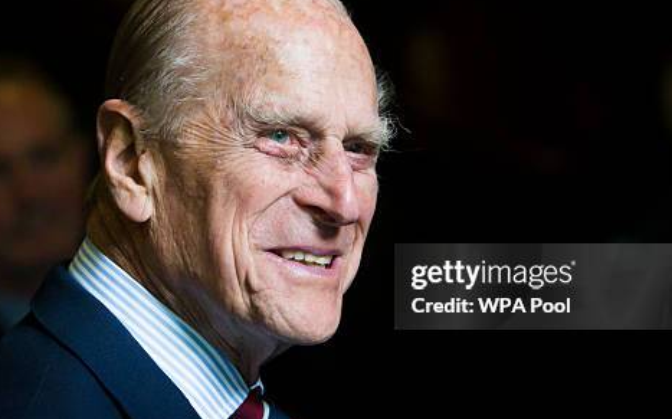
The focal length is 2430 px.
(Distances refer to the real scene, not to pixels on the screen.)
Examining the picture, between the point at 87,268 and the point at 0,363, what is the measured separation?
0.23m

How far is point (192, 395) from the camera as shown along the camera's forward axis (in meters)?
3.41

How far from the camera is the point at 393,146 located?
5.36m

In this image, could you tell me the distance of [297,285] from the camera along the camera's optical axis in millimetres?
3336

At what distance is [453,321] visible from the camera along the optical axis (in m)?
5.05

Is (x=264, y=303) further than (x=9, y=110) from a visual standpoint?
No

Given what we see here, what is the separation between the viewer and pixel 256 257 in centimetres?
330

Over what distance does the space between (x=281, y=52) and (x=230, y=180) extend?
0.19m

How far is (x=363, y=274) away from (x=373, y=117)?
1.67 metres

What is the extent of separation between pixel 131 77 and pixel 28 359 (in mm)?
419

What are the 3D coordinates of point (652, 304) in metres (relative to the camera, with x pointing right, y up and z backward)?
(0.69, -0.21, -5.29)

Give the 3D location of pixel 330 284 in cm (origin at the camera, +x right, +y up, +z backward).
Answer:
(-1, -11, -343)

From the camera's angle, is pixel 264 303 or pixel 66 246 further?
pixel 66 246

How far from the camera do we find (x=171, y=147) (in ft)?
10.9

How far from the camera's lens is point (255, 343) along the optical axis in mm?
3539

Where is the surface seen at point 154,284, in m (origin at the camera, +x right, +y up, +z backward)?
(-0.26, -0.11, -3.44)

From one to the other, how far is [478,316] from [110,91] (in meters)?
1.73

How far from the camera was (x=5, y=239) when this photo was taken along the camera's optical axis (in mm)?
5155

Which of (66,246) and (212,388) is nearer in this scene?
(212,388)

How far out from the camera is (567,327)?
5.15m

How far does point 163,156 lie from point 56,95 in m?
2.05
